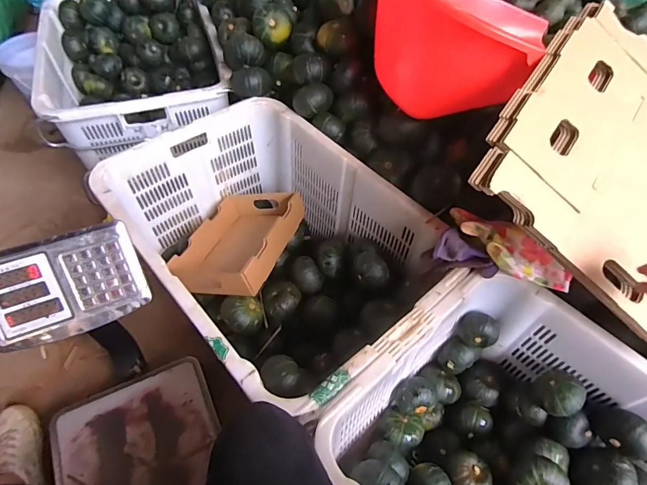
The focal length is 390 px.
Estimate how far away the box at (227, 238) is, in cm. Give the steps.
Edges: (288, 193), (199, 294)
Actual span ~ 34.0 cm
Span in the image = sqrt((288 - 199)**2 + (294 - 193)**2) = 135 px
Depth = focal length * actual span / span in the image = 390 * 34.0 / 135 = 98.2 cm
